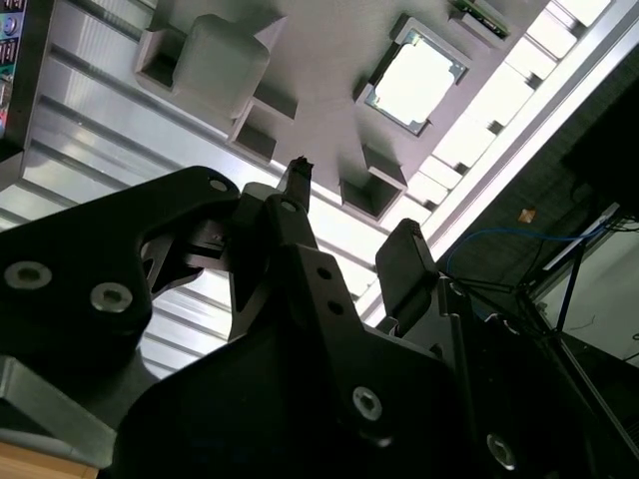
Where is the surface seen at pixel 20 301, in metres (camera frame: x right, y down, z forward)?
(-0.046, 0.010, 0.061)

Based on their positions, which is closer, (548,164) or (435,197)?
(435,197)

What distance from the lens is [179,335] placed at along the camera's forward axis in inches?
16.76

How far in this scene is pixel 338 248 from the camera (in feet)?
1.188

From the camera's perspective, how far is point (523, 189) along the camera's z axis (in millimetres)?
1222

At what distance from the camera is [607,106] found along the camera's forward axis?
3.567 ft

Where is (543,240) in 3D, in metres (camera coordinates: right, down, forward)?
(0.758, 0.015, 1.320)

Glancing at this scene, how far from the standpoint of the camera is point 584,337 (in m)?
1.397

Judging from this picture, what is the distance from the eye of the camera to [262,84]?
28.0 cm

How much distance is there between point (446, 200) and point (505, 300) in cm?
117.6

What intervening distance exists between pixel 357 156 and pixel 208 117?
0.383 feet

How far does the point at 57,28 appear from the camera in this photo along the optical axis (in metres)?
0.262

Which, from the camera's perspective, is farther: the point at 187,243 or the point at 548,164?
the point at 548,164

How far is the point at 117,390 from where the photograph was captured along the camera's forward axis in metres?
0.064

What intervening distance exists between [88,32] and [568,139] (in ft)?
4.100

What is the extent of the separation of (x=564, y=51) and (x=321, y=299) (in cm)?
29.3

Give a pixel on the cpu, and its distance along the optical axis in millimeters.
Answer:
(414, 82), 265 millimeters

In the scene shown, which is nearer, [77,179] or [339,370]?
[339,370]
